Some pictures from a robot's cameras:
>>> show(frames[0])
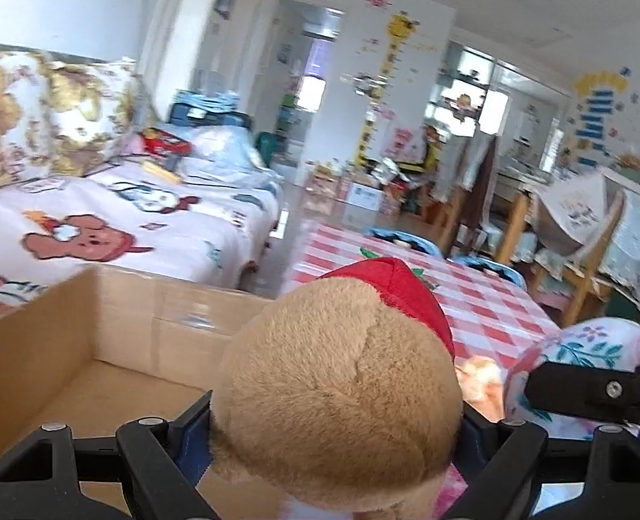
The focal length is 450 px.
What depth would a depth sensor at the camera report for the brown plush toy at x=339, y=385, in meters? 0.10
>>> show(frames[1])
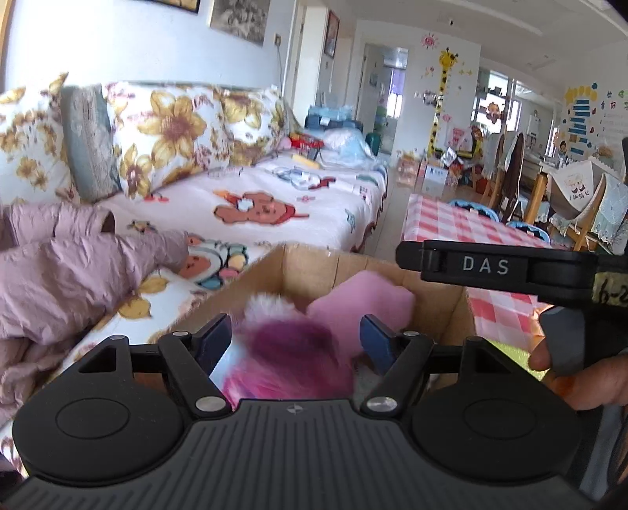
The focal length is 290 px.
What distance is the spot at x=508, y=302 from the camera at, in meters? 0.41
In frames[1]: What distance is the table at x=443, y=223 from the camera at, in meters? 0.72
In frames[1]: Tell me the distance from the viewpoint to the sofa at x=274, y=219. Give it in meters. 0.81
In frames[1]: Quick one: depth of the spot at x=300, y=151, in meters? 1.60
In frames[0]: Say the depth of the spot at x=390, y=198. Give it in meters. 4.01
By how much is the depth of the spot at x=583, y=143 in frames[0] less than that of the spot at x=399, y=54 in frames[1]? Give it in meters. 0.76
